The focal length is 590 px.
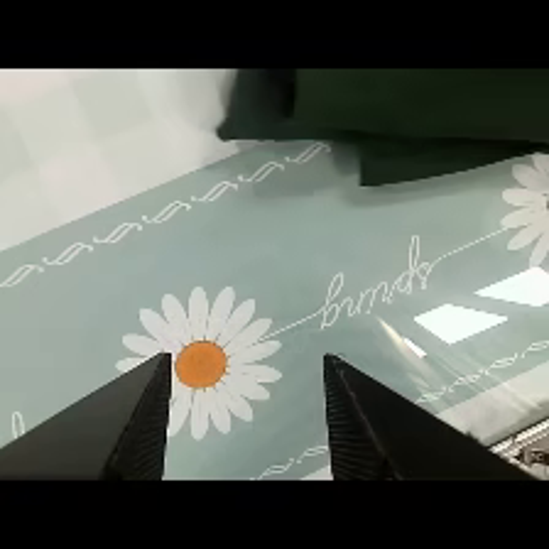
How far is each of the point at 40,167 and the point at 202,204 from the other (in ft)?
0.340

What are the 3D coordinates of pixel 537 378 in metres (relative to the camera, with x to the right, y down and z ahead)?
(0.244, 0.082, 0.510)

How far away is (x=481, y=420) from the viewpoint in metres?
0.509

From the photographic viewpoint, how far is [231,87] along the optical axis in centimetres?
37.7

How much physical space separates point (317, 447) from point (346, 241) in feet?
0.556

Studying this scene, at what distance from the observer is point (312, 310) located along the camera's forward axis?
0.438 m

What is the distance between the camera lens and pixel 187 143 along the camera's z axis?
38.1 centimetres

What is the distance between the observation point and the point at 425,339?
0.470 m

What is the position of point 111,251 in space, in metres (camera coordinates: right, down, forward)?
(-0.095, -0.022, 0.389)

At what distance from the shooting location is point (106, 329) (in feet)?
1.325

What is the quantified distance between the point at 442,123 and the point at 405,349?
0.582 ft

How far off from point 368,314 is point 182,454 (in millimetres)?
177

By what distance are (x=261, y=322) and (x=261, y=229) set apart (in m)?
0.070

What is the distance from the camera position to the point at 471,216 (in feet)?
1.468

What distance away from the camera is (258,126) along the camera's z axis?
0.383 meters

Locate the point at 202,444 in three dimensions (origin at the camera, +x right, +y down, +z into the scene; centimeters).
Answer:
(-4.1, 12.3, 44.8)

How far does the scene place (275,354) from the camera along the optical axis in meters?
0.442

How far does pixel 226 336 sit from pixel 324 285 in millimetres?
81
